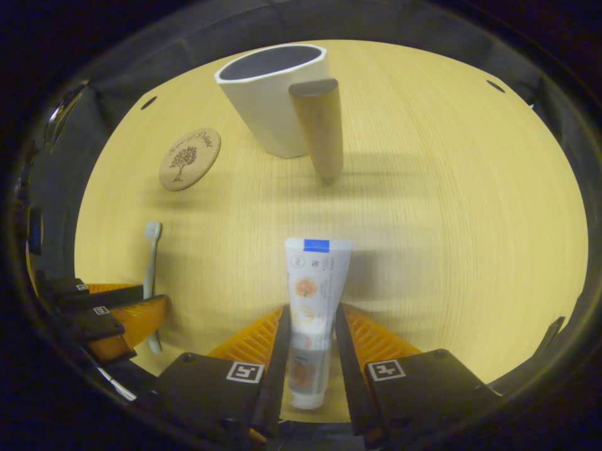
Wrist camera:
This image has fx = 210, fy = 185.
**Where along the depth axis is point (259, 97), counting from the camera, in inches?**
3.8 inches.

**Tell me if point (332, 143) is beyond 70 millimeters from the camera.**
Yes.

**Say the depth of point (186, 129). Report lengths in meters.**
0.214 meters.

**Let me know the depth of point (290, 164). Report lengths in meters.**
0.169 meters.

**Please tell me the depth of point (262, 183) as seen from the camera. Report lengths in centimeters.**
17.0 centimeters.

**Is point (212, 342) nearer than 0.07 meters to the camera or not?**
No.

